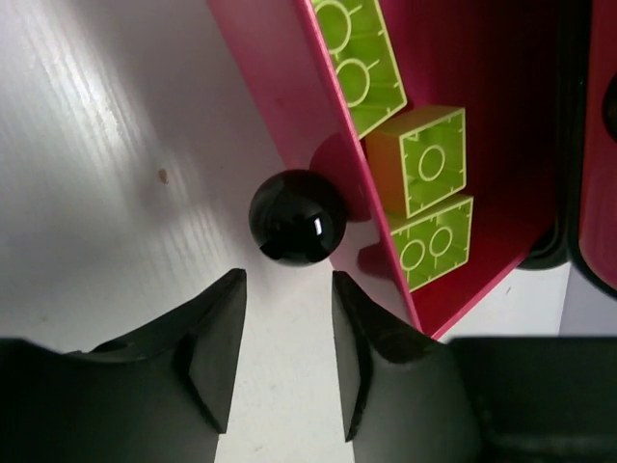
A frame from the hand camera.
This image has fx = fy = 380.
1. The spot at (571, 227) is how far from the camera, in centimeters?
Maybe 15.2cm.
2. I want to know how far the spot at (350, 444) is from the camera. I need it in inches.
The spot at (350, 444) sits about 3.3in away.
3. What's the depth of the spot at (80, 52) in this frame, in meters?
Approximately 0.143m.
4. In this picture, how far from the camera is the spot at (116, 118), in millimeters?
That's 156mm.
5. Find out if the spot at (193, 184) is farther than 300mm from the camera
No.
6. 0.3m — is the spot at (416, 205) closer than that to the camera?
Yes.
